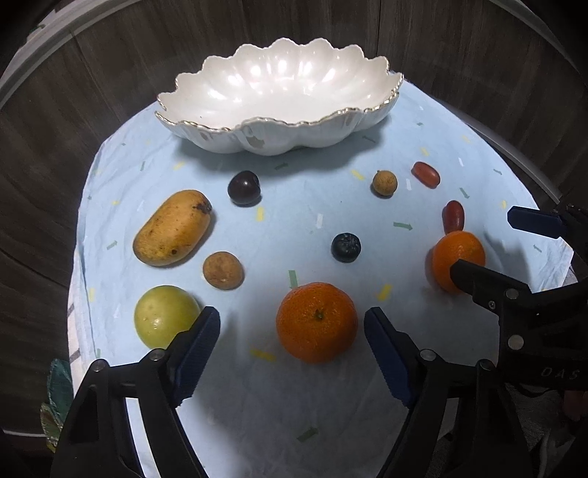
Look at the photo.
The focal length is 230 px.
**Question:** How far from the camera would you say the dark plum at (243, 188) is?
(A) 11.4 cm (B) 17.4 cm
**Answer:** (B) 17.4 cm

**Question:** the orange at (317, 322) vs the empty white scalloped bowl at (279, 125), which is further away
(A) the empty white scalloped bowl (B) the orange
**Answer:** (A) the empty white scalloped bowl

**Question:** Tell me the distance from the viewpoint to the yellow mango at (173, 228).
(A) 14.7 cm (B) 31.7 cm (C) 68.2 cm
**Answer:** (A) 14.7 cm

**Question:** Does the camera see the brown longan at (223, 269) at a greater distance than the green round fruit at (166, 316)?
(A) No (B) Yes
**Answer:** (B) Yes

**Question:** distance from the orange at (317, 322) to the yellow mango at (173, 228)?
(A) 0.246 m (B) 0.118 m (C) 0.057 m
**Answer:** (B) 0.118 m

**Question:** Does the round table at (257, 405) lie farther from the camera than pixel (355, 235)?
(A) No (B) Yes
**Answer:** (A) No

